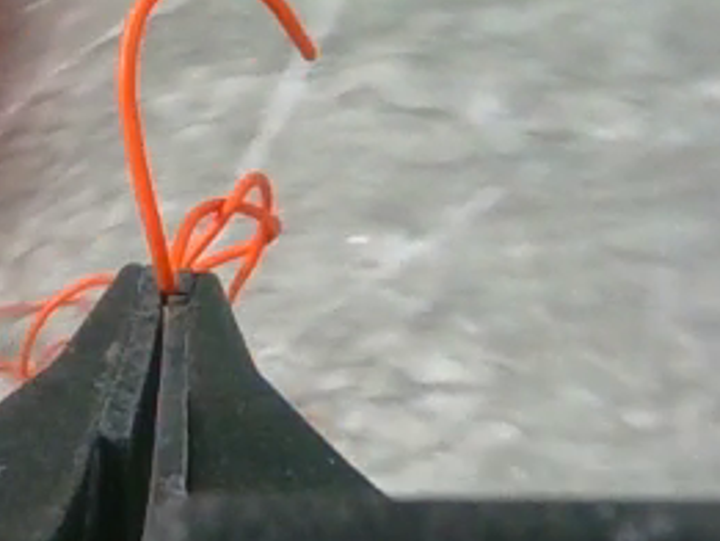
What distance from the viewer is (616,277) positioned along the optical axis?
0.361 meters

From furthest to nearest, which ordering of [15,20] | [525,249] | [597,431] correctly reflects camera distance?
[15,20]
[525,249]
[597,431]

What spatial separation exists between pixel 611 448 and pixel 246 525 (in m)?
0.323

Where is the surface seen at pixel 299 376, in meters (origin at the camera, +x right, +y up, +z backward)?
(-0.020, -0.033, -0.381)

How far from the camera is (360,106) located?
40.6cm

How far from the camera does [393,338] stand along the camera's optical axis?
14.79 inches

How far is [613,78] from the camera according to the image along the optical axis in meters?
0.381

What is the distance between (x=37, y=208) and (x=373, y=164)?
130 mm

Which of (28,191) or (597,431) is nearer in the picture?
(597,431)

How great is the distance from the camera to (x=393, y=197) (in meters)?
0.391

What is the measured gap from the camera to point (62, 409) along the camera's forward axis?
96mm

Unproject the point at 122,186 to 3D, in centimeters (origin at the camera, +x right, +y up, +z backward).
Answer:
(-8.6, 3.0, -42.5)

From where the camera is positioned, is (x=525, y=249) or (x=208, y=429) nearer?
(x=208, y=429)

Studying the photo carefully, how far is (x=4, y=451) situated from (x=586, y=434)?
279mm

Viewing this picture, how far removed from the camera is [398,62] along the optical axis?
16.01 inches

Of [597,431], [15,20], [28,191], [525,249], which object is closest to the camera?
[597,431]

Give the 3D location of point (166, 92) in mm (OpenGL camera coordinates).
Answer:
(-72, 66, -433)

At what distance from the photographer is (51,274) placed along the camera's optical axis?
0.422 meters

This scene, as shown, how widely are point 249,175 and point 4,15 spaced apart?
14.3 centimetres

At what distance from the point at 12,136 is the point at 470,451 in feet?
0.705

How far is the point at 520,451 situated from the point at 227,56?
175 mm

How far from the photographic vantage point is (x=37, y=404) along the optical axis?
97 mm
